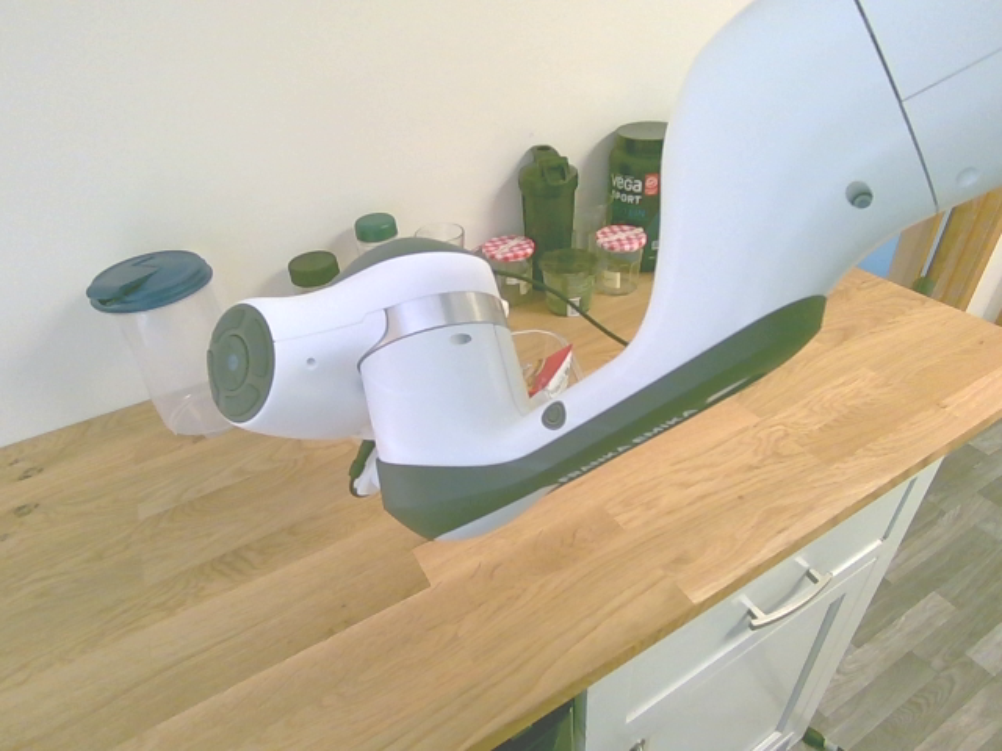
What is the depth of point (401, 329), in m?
0.346
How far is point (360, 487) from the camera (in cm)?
52.3
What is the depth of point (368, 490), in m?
0.536
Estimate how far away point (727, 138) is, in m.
0.228
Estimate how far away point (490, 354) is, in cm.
35.1
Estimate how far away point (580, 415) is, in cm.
29.0
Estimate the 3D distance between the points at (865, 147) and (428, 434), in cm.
23.2
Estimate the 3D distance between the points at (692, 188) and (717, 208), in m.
0.013
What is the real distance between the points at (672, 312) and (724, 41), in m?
0.104
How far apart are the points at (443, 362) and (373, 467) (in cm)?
21.2
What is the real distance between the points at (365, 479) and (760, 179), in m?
0.398
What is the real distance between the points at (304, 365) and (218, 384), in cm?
6.3
